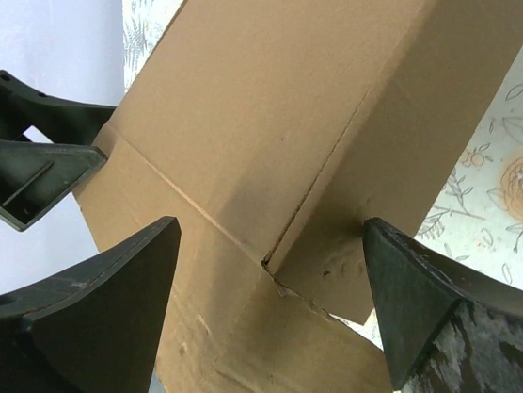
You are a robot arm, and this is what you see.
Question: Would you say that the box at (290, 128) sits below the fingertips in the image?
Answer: No

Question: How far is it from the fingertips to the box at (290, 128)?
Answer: About 0.036 metres

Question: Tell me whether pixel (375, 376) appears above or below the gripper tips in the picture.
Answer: Below

